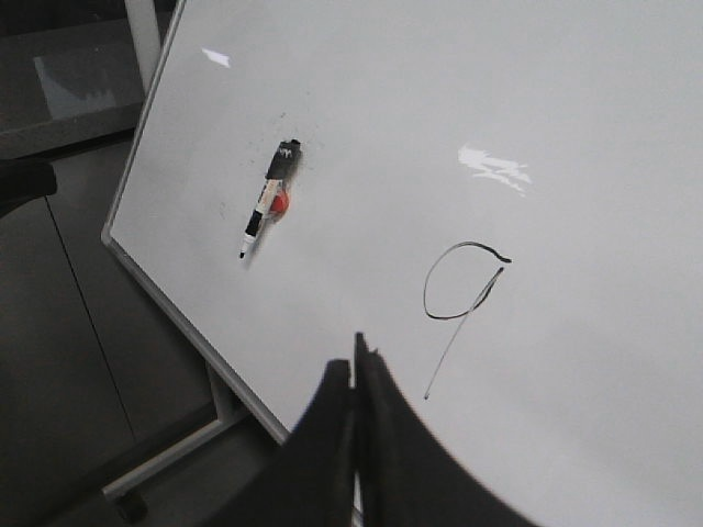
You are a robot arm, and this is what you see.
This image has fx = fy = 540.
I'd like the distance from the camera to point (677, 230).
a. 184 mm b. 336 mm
b

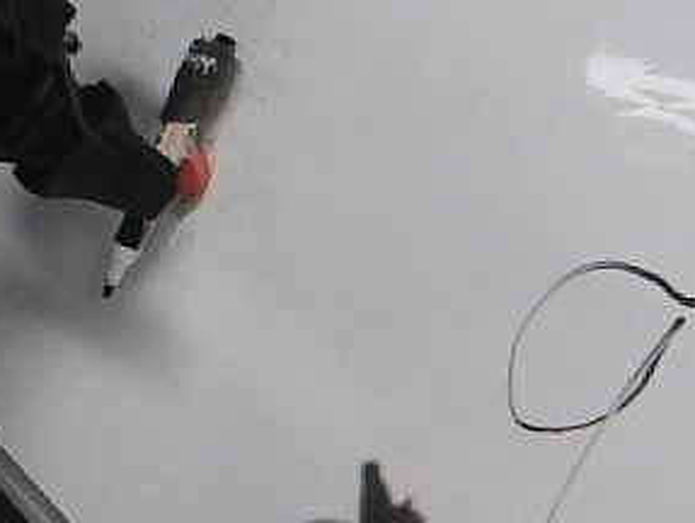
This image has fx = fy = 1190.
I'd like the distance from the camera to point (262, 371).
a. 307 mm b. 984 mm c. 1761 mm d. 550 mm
d

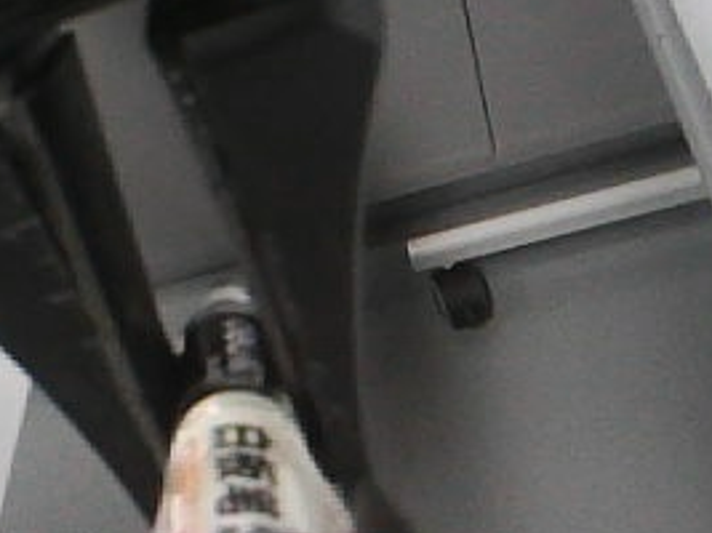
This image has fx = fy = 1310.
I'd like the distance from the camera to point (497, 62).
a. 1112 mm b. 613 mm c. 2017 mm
a

